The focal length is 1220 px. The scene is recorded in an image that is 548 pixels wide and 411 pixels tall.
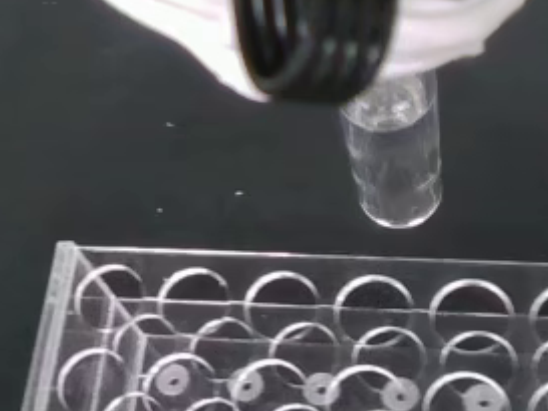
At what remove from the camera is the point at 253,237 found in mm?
409

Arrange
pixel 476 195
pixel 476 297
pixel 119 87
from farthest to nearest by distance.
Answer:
1. pixel 119 87
2. pixel 476 195
3. pixel 476 297

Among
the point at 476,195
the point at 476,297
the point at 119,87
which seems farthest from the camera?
the point at 119,87

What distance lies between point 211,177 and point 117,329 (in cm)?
8.3

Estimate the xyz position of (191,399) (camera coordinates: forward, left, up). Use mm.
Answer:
(380, 25, -61)

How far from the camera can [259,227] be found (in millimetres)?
410

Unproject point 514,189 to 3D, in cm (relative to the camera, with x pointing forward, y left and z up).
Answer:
(40.0, -7.6, 0.5)

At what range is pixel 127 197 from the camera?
42.5 cm

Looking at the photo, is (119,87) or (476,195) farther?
(119,87)

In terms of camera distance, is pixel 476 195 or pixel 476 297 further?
pixel 476 195

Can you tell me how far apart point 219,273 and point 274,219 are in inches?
2.84

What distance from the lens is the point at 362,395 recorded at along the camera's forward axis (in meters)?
0.371

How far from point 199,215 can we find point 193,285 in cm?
5.6

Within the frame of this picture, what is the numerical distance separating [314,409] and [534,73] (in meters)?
0.137

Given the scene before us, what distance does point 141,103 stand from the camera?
442mm

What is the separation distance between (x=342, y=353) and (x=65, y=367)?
93 millimetres

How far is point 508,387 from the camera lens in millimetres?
365

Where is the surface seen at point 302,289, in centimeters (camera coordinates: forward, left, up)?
(36.5, -0.8, -2.5)

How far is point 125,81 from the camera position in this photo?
44.8 cm

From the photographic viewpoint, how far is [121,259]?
0.339 meters

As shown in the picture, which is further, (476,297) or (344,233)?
(344,233)

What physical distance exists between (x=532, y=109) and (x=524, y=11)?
39mm

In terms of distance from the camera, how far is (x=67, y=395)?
0.325 m
